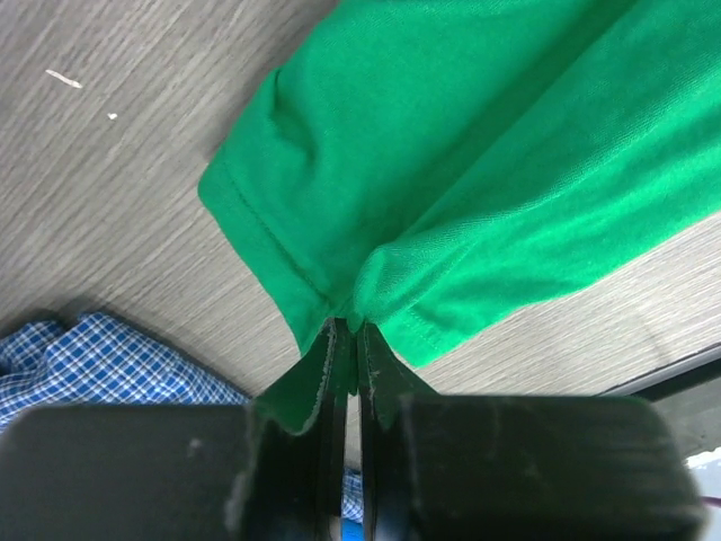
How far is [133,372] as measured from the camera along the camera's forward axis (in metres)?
0.211

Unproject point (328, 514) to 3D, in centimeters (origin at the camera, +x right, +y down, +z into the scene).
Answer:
(-0.6, 4.1, 7.4)

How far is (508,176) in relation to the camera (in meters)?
0.168

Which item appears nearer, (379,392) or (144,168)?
(379,392)

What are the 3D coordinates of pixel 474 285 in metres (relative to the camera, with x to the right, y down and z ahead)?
(0.055, 0.006, 0.215)

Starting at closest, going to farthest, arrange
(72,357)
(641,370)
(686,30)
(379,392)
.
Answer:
(379,392)
(686,30)
(72,357)
(641,370)

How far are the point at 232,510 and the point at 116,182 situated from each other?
7.15 inches

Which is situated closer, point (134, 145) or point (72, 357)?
point (134, 145)

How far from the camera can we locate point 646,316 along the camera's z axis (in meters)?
0.255

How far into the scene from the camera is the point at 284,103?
0.156m

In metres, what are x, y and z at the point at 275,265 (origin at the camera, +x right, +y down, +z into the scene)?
(-0.038, -0.003, 0.195)

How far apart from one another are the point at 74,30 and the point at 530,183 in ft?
0.544

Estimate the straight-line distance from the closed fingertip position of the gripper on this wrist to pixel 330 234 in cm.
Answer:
5.0

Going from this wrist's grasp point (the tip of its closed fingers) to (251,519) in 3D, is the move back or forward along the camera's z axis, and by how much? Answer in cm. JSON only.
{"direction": "back", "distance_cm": 11.1}

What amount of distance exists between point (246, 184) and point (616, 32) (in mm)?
139

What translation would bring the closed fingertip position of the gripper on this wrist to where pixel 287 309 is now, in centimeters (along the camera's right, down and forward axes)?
(-3.1, -0.1, 5.9)

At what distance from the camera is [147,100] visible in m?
0.159

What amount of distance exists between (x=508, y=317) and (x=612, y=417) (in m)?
0.223

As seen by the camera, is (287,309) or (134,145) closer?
(134,145)

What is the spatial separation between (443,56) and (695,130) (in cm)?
10.0

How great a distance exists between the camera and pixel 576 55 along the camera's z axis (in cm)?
15.1

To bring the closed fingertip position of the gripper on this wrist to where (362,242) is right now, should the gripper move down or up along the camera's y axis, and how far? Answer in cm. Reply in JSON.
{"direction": "up", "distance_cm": 3.1}

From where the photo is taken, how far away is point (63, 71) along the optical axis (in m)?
0.151

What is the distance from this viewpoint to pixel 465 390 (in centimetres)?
29.2

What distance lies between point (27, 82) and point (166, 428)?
0.577 feet

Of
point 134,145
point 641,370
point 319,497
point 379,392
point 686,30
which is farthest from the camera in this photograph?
point 641,370

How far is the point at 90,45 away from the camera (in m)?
0.147
